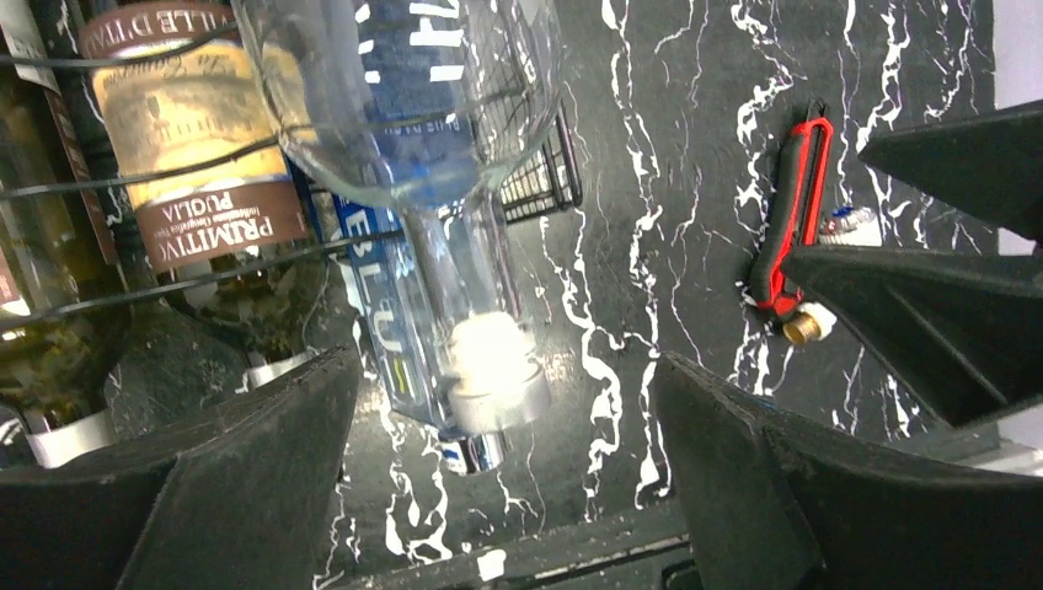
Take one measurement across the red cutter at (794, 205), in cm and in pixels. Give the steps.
Actual span ≈ 15.7 cm
Endpoints: (770, 310), (820, 99)
Apparent span = √((820 - 770)² + (310 - 99)²) = 217 px
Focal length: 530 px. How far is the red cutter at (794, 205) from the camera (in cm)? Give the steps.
Depth = focal length · actual span / apparent span = 530 · 15.7 / 217 = 38.3 cm
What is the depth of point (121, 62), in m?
0.205
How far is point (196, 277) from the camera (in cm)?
22.4
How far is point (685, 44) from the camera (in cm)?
36.0
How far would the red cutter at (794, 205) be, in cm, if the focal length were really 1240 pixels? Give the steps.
Depth = focal length · actual span / apparent span = 1240 · 15.7 / 217 = 89.7 cm
